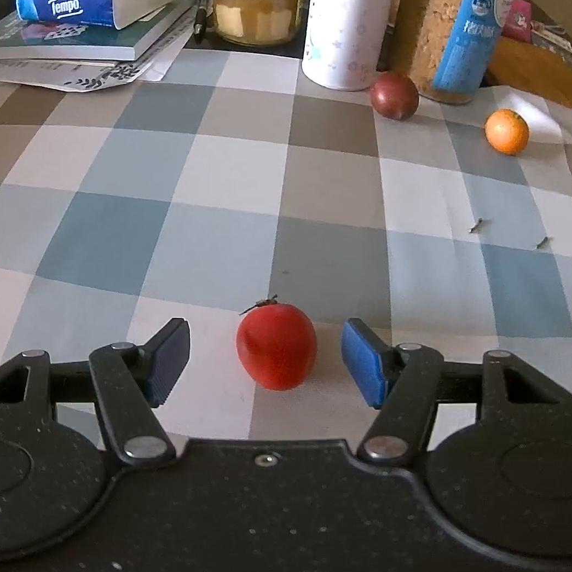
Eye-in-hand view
From which side of the photo should a sideways-moving cover start so that the tomato located at x=276, y=347 stays visible longer than the plum, left or right?

right

A robot computes the horizontal offset from the plum to the tomato located at x=276, y=347 in image pixels, with x increasing rightward. Is that offset negative or positive?

negative

Suppose a depth sensor's output is colored so far things are bright and near things are dark. Which of the orange located at x=507, y=130 or the tomato located at x=276, y=347 shows up darker?

the tomato

If someone said the orange located at x=507, y=130 is farther from the camera than the tomato located at x=276, y=347, would they be right or wrong?

right

